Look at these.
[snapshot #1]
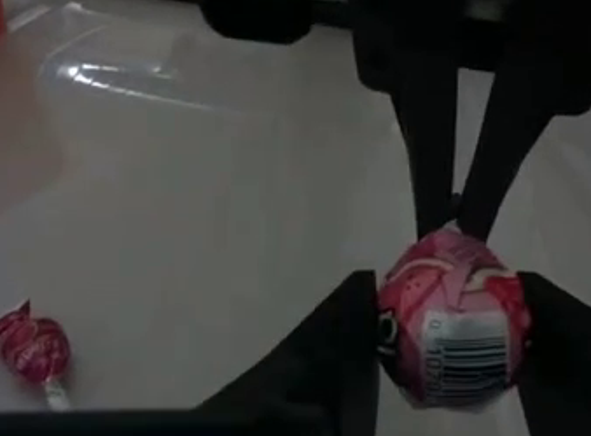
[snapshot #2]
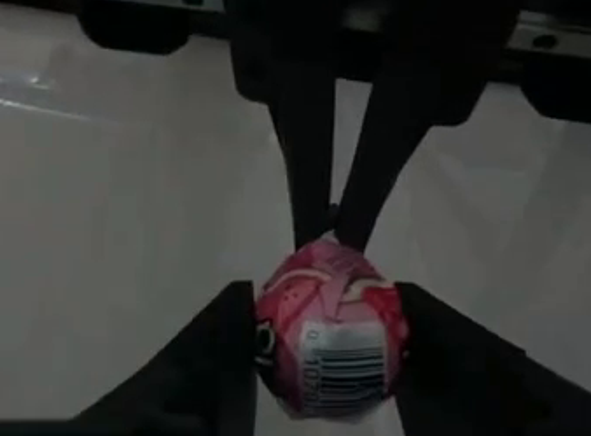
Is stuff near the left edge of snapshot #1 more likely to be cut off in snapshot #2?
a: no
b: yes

b

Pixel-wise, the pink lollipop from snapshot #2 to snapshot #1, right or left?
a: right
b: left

a

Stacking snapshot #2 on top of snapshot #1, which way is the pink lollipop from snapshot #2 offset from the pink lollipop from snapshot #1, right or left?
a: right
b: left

b

